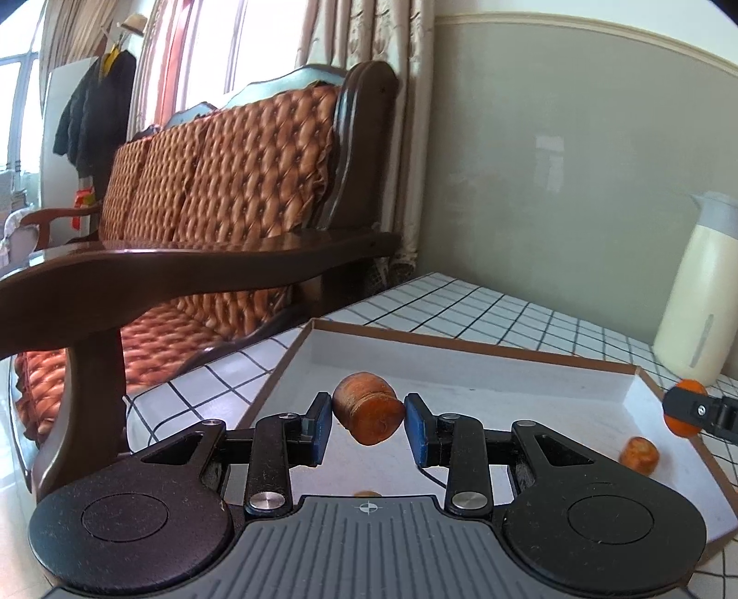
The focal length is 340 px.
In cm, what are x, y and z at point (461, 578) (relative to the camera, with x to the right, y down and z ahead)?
(1.4, 4.0, 4.1)

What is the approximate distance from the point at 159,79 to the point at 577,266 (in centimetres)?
188.0

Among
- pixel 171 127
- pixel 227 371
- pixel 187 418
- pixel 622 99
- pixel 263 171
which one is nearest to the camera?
pixel 187 418

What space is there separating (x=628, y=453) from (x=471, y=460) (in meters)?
0.222

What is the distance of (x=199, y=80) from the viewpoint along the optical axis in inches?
46.97

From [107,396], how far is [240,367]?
163 millimetres

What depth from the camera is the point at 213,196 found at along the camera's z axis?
27.10 inches

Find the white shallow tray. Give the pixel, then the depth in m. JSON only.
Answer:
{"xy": [461, 364], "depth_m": 0.287}

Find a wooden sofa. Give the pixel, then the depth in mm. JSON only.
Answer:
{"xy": [231, 184], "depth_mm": 652}

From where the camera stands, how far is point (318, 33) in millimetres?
568

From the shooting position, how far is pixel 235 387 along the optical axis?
0.870 feet

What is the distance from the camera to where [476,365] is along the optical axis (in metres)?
0.285

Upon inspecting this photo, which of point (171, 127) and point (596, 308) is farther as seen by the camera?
point (171, 127)

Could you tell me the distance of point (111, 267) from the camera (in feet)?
0.752

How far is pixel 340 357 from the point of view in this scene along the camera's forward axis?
0.295 meters

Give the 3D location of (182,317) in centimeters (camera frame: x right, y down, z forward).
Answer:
(-42.9, -0.4, 71.5)

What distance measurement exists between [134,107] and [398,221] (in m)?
1.658

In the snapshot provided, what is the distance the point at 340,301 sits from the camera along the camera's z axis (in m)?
0.583

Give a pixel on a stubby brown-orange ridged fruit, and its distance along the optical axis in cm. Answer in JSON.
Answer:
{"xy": [367, 406], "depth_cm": 13.3}

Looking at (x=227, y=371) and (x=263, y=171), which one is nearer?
(x=227, y=371)
